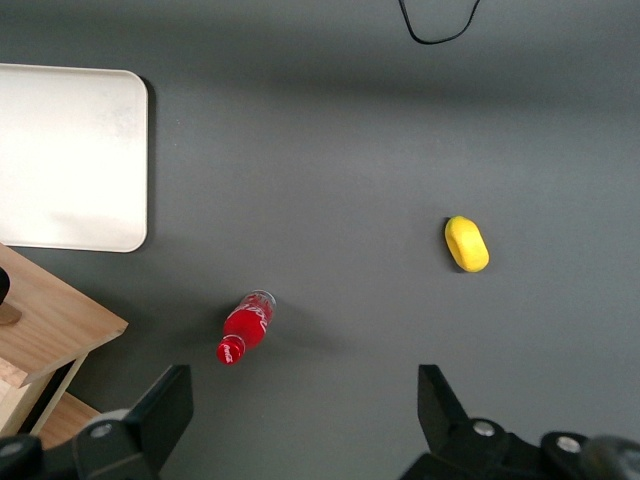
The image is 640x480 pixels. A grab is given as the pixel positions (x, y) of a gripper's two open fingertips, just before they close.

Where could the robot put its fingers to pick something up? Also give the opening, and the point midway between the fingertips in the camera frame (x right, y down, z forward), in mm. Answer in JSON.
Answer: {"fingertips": [[460, 271], [467, 214]], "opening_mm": 86, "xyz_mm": [207, 5, 570]}

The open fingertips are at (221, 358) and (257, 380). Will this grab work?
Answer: No

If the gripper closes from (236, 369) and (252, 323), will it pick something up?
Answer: Yes

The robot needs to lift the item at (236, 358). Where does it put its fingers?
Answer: [[216, 332], [253, 354]]

